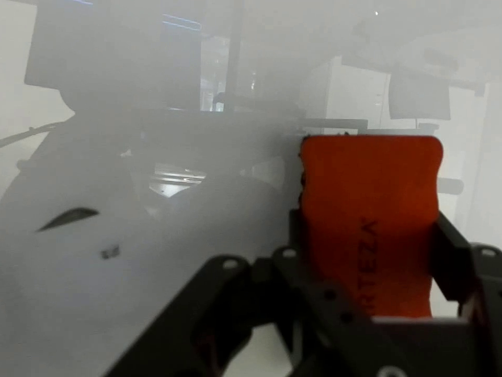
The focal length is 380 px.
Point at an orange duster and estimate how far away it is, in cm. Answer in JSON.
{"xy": [372, 181], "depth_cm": 14.7}
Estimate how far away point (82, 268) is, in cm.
15.0
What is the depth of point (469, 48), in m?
0.199
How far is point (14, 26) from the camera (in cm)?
13.6
